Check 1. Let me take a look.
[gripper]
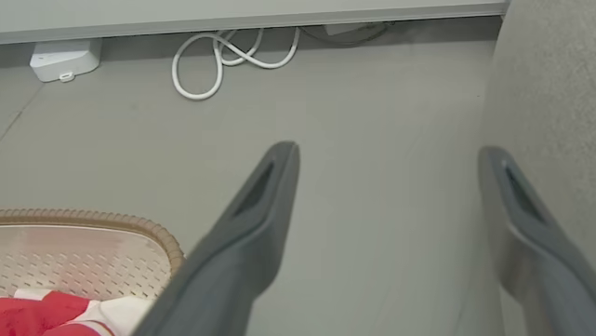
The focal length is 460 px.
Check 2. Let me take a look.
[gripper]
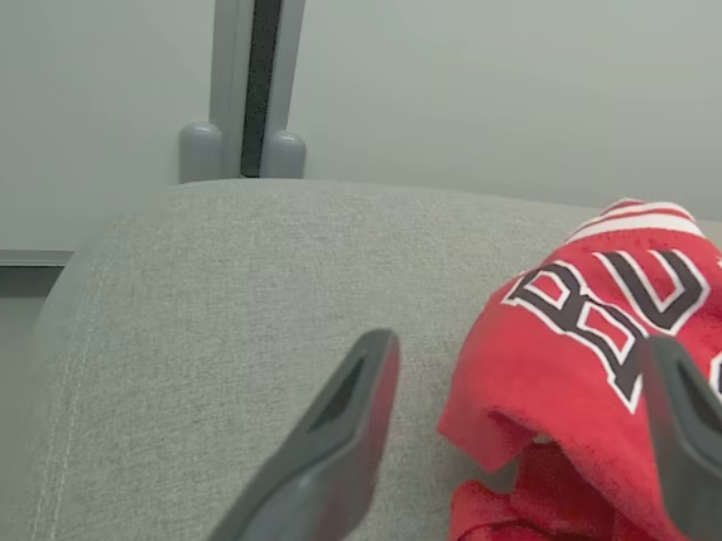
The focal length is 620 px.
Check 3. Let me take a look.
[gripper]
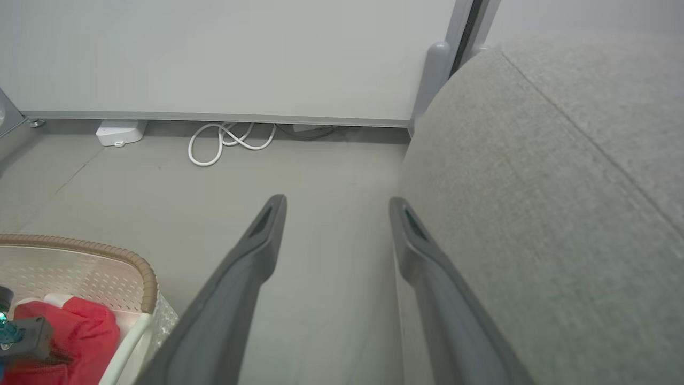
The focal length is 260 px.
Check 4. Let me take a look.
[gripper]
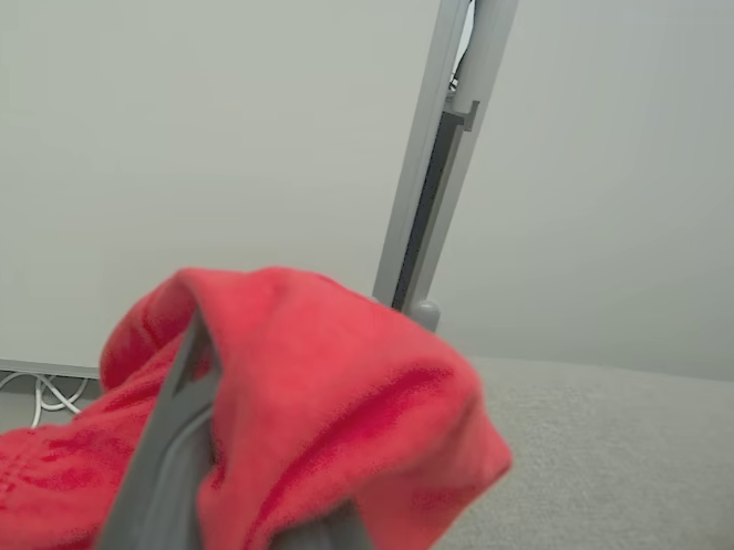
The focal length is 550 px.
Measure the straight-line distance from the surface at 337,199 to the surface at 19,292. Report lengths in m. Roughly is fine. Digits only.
0.44
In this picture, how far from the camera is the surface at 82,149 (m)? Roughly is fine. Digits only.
0.58
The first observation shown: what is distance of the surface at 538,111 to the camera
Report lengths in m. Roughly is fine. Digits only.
0.22
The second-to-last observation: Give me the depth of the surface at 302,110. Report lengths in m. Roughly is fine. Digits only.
0.57
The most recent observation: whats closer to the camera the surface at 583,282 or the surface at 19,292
surface at 19,292
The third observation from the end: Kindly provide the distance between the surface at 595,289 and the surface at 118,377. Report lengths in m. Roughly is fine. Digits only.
0.19
